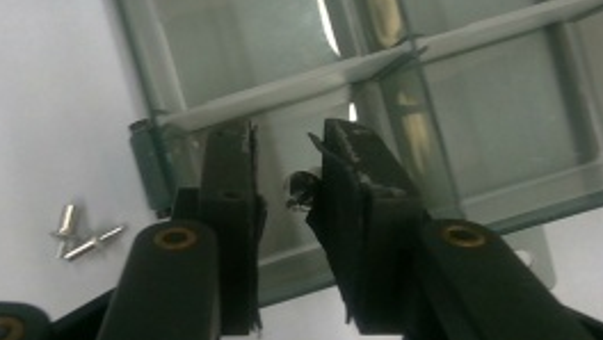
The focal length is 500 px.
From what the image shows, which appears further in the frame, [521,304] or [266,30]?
[266,30]

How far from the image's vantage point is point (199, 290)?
0.060 metres

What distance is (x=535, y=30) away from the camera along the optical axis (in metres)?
0.165

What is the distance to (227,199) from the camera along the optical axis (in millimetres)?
77

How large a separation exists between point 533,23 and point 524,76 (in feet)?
0.074

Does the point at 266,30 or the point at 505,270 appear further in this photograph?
the point at 266,30

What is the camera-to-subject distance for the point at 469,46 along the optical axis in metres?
0.152

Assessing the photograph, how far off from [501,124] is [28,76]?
15.2cm

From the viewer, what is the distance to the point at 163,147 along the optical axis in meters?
0.117

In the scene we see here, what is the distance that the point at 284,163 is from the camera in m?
0.159

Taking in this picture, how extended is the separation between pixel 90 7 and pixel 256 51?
55mm

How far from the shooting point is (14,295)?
0.153 metres

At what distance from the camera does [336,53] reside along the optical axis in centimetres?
15.9

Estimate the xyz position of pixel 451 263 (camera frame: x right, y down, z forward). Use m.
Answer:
(0.019, 0.012, 0.068)

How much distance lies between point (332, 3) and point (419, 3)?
2.8 centimetres

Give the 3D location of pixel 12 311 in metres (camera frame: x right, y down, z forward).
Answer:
(-0.035, 0.017, 0.057)

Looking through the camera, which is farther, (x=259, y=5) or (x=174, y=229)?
(x=259, y=5)

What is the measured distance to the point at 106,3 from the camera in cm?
15.2

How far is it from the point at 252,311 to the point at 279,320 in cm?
8.6

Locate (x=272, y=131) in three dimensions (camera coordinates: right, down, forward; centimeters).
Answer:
(-1.0, -1.2, 15.9)

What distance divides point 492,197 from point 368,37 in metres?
0.064
